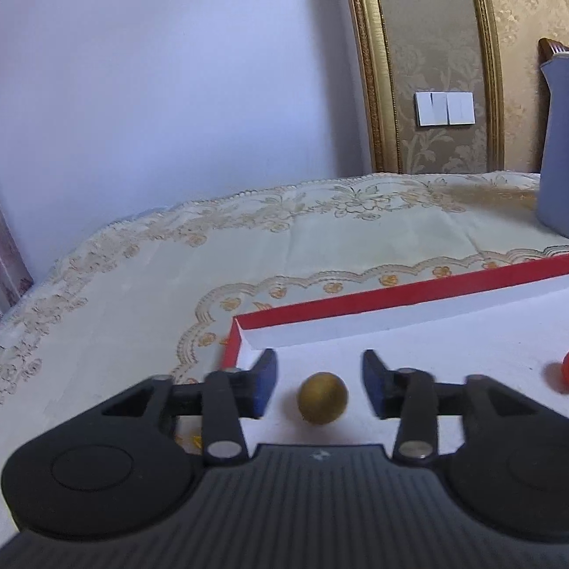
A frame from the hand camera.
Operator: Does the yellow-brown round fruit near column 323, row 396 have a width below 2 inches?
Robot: yes
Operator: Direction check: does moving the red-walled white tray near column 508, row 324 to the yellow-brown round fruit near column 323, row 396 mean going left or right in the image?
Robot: left
